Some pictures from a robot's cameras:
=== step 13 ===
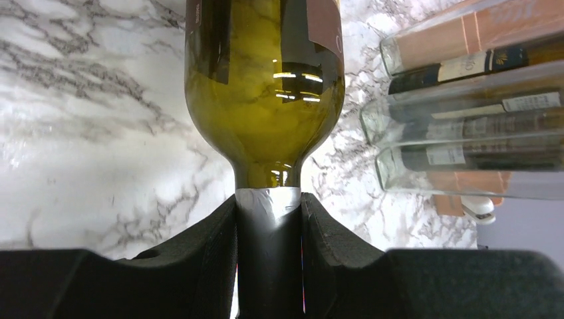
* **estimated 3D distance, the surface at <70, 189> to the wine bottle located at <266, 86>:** 133 millimetres
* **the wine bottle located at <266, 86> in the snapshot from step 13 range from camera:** 104 millimetres
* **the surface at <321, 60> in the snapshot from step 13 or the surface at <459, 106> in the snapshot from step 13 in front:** the surface at <321, 60> in the snapshot from step 13
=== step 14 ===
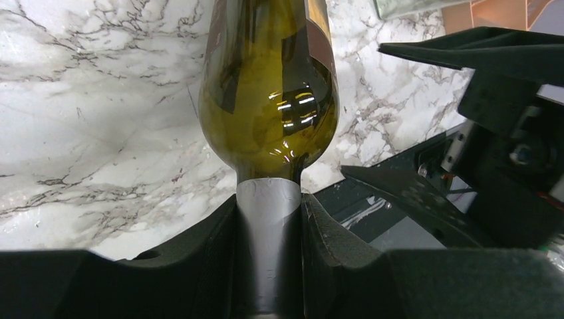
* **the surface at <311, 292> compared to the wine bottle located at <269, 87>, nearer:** the surface at <311, 292>
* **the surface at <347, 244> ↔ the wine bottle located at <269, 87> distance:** 73 millimetres
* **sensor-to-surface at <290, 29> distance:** 133 millimetres
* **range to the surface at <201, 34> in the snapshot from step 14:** 244 millimetres
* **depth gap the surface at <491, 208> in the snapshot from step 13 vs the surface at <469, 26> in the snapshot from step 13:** 82 millimetres
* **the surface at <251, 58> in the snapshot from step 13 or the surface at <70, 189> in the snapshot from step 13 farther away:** the surface at <70, 189> in the snapshot from step 13
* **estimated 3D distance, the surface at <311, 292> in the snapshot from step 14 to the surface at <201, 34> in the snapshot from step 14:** 228 millimetres
